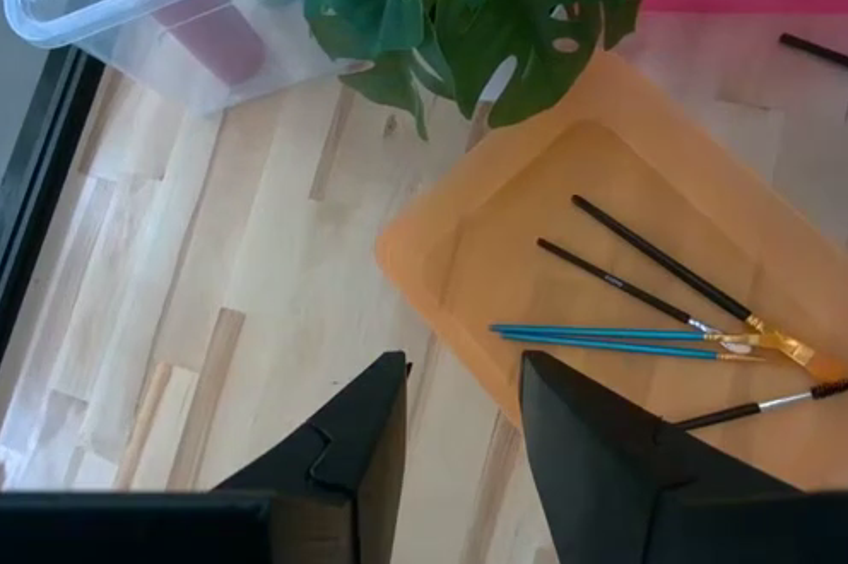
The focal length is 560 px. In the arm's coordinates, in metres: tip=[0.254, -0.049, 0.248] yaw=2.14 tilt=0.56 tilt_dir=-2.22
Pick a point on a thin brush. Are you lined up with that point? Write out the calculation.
Thin brush: at (833, 388)
Where the gripper would land: (518, 372)
Error right in the image ≈ 0.181 m
Error up in the image ≈ -0.010 m
Image right, in the arm's axes = (cos(yaw), sin(yaw)) = (cos(2.14), sin(2.14)) = (-0.539, 0.842)
Image up, in the arm's axes = (-sin(yaw), cos(yaw)) = (-0.842, -0.539)
Move = error right * image right + error up * image up = 0.181 * (-0.539, 0.842) + (-0.010) * (-0.842, -0.539) = (-0.089, 0.158) m
New position = tip + move = (0.254, -0.049) + (-0.089, 0.158) = (0.165, 0.109) m
Distance to move = sqrt((-0.089)^2 + 0.158^2) = 0.181 m
Lined up (within 0.02 m)? 0.181 >= 0.02, so no
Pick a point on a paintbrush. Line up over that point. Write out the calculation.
Paintbrush: at (636, 293)
Where the gripper would land: (518, 372)
Error right in the image ≈ 0.077 m
Error up in the image ≈ 0.049 m
Image right, in the arm's axes = (cos(yaw), sin(yaw)) = (cos(2.14), sin(2.14)) = (-0.539, 0.842)
Image up, in the arm's axes = (-sin(yaw), cos(yaw)) = (-0.842, -0.539)
Move = error right * image right + error up * image up = 0.077 * (-0.539, 0.842) + 0.049 * (-0.842, -0.539) = (-0.083, 0.038) m
New position = tip + move = (0.254, -0.049) + (-0.083, 0.038) = (0.171, -0.011) m
Distance to move = sqrt((-0.083)^2 + 0.038^2) = 0.091 m
Lined up already (within 0.02 m)? 0.091 >= 0.02, so no
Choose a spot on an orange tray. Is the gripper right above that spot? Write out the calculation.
Orange tray: at (612, 147)
Where the gripper would land: (518, 372)
Error right in the image ≈ 0.069 m
Error up in the image ≈ 0.151 m
Image right, in the arm's axes = (cos(yaw), sin(yaw)) = (cos(2.14), sin(2.14)) = (-0.539, 0.842)
Image up, in the arm's axes = (-sin(yaw), cos(yaw)) = (-0.842, -0.539)
Move = error right * image right + error up * image up = 0.069 * (-0.539, 0.842) + 0.151 * (-0.842, -0.539) = (-0.164, -0.023) m
New position = tip + move = (0.254, -0.049) + (-0.164, -0.023) = (0.090, -0.072) m
Distance to move = sqrt((-0.164)^2 + (-0.023)^2) = 0.166 m
Lined up (within 0.02 m)? 0.166 >= 0.02, so no
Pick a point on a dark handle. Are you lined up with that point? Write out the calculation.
Dark handle: at (655, 253)
Where the gripper would land: (518, 372)
Error right in the image ≈ 0.089 m
Error up in the image ≈ 0.075 m
Image right, in the arm's axes = (cos(yaw), sin(yaw)) = (cos(2.14), sin(2.14)) = (-0.539, 0.842)
Image up, in the arm's axes = (-sin(yaw), cos(yaw)) = (-0.842, -0.539)
Move = error right * image right + error up * image up = 0.089 * (-0.539, 0.842) + 0.075 * (-0.842, -0.539) = (-0.111, 0.035) m
New position = tip + move = (0.254, -0.049) + (-0.111, 0.035) = (0.143, -0.014) m
Distance to move = sqrt((-0.111)^2 + 0.035^2) = 0.116 m
Lined up (within 0.02 m)? 0.116 >= 0.02, so no
